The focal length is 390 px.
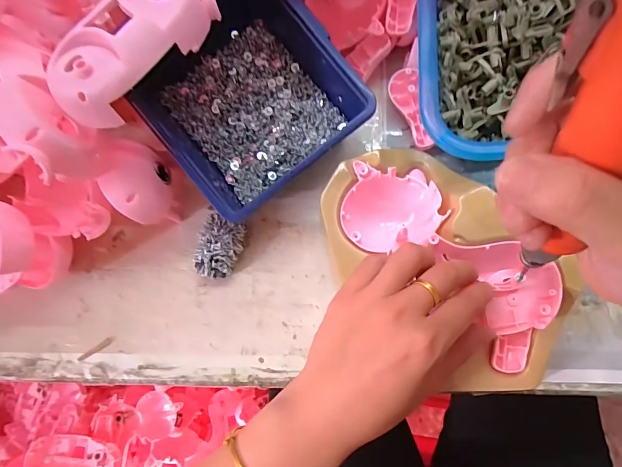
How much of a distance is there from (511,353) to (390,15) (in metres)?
0.28

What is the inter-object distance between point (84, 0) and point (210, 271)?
20.0 centimetres

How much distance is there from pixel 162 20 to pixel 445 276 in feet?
0.73

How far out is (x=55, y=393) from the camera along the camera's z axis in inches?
27.55

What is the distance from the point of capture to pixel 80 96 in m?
0.24

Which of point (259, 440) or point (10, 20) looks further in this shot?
point (10, 20)

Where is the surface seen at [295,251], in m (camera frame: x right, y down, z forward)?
(-0.012, 0.017, 0.330)

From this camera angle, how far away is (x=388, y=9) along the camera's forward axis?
1.043 ft

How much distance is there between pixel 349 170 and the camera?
0.29 metres

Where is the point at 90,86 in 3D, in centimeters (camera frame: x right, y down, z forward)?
(-12.4, -8.2, 23.8)

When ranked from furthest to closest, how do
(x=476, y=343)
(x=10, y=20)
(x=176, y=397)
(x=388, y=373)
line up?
(x=176, y=397) → (x=10, y=20) → (x=476, y=343) → (x=388, y=373)

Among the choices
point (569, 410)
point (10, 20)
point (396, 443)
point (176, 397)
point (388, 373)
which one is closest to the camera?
point (388, 373)

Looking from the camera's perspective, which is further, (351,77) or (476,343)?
(351,77)

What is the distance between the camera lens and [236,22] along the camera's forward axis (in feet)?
1.13

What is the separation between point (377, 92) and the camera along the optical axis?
0.35 metres

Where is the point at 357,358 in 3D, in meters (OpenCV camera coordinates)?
(0.026, 0.070, 0.209)

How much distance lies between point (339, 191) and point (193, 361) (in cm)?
18.3

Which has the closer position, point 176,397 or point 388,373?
point 388,373

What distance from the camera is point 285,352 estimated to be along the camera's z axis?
0.31 meters

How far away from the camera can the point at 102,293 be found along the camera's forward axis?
34.4 centimetres

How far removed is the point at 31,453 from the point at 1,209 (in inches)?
19.32

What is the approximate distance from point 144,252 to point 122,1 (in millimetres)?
185

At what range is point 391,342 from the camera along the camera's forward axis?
0.667 ft
